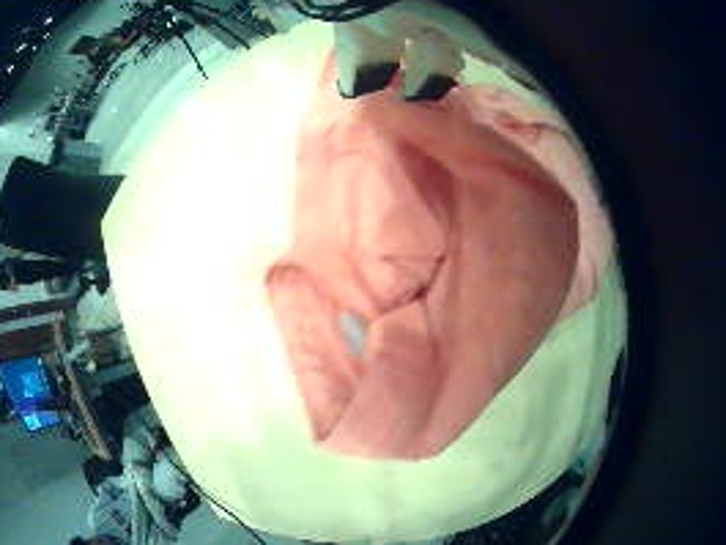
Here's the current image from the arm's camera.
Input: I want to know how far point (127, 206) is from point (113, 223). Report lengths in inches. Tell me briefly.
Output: Going straight from point (127, 206) to point (113, 223) covers 2.8 inches.
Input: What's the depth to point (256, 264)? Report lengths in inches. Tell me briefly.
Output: In camera coordinates, point (256, 264) has a depth of 7.2 inches.
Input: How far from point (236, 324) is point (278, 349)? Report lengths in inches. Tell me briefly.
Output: Point (236, 324) lies at a distance from point (278, 349) of about 2.2 inches.
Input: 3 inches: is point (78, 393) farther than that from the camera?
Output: yes
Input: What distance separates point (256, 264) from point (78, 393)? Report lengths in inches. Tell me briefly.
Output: Point (256, 264) and point (78, 393) sit about 43.4 inches from each other.
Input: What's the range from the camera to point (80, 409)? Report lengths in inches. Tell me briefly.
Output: From the lens, point (80, 409) is about 5.3 inches away.
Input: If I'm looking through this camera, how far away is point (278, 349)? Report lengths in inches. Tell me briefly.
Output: From the lens, point (278, 349) is about 7.0 inches away.
